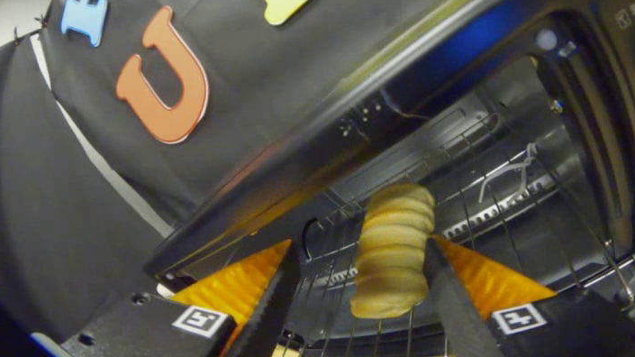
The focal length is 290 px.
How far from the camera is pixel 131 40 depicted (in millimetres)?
568

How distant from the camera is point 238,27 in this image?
1.543ft

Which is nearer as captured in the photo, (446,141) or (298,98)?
(446,141)

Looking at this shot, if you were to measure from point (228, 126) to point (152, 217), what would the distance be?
1.512 feet

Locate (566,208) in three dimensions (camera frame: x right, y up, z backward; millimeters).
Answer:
(154, -30, -137)

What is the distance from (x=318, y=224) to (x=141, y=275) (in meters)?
0.664

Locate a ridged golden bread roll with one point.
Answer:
(394, 248)

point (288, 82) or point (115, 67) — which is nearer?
point (288, 82)

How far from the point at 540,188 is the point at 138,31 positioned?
0.842m

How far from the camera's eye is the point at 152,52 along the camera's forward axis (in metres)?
0.559

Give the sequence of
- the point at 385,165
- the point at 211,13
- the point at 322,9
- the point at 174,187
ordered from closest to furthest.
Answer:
the point at 385,165, the point at 322,9, the point at 211,13, the point at 174,187

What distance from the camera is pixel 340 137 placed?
63 millimetres

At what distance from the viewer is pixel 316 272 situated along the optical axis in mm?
264

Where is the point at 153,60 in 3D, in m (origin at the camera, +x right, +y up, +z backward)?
(-0.402, 0.292, -0.567)

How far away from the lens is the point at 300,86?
47.8 cm

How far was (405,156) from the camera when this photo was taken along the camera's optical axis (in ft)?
0.976

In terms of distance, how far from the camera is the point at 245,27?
0.466 meters

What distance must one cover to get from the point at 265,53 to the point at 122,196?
25.46 inches
